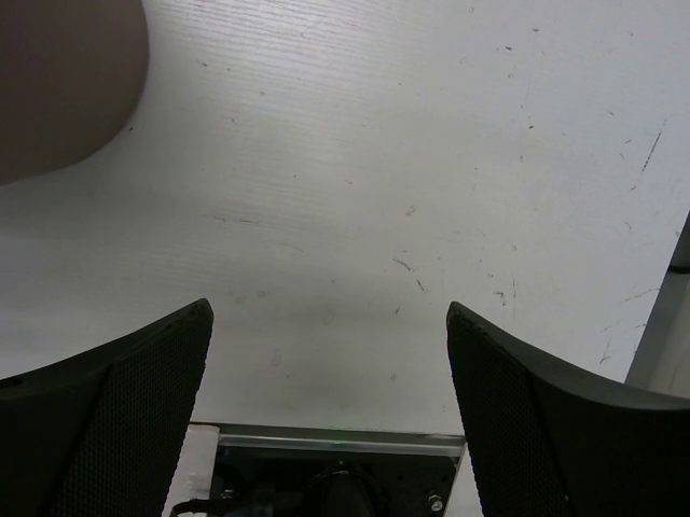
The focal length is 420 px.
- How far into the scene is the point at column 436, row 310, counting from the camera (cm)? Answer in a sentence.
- The camera is separated from the point at column 436, row 310 by 32.2 centimetres.
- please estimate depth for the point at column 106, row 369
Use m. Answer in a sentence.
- The point at column 106, row 369 is at a depth of 0.086 metres.
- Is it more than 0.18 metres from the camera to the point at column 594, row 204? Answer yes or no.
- Yes.
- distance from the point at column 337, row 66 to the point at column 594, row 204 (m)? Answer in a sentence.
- In the real scene, the point at column 337, row 66 and the point at column 594, row 204 are separated by 0.218 metres, point to point.
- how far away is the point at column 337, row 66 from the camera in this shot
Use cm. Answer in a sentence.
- The point at column 337, row 66 is at a depth of 26.3 centimetres.
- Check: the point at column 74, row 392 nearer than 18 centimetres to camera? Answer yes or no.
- Yes.
